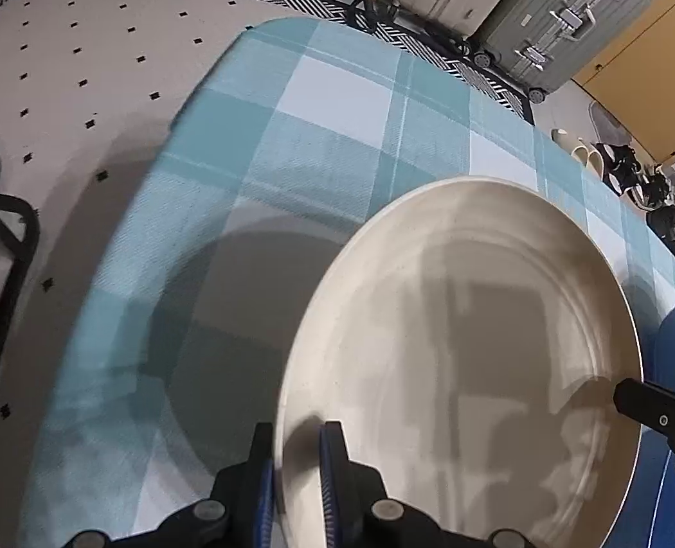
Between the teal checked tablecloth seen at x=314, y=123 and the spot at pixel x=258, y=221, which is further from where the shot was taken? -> The teal checked tablecloth seen at x=314, y=123
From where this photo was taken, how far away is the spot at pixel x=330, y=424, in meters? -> 0.115 m
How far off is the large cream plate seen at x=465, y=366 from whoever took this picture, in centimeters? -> 16.4 cm
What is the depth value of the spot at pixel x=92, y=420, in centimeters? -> 15.2 cm
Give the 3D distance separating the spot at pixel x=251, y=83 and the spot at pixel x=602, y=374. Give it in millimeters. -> 286 mm
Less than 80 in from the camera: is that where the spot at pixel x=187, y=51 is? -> Yes
